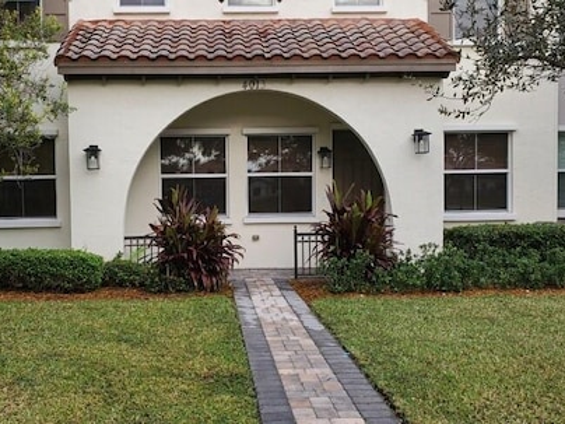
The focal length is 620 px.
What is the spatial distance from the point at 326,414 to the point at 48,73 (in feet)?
32.3

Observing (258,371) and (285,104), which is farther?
(285,104)

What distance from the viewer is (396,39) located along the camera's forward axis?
11967 millimetres

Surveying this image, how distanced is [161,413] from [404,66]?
833 cm

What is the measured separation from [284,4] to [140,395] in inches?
400

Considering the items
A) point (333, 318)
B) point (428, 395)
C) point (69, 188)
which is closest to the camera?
point (428, 395)

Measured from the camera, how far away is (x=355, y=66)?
37.2ft

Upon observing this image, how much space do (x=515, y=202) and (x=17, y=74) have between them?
403 inches

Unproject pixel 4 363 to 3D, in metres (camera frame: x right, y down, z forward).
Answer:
(-2.85, 1.55, 6.19)

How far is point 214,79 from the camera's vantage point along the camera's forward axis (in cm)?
1138

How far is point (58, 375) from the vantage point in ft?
19.0

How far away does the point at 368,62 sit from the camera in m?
11.3

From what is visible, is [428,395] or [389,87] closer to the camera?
[428,395]

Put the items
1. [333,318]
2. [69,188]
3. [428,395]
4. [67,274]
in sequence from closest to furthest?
[428,395] < [333,318] < [67,274] < [69,188]

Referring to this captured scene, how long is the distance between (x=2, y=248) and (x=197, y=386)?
311 inches

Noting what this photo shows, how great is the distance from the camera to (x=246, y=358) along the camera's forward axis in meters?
6.50

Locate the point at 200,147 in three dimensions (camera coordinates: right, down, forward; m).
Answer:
(-1.74, -1.37, 13.09)

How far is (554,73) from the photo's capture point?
690 centimetres

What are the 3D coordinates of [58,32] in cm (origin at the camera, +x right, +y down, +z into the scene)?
(-426, -340, 1153)

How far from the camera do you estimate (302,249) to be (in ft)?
42.2

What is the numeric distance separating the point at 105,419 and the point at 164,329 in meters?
2.89

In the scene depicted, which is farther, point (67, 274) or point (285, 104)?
point (285, 104)

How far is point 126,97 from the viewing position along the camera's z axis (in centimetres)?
1120
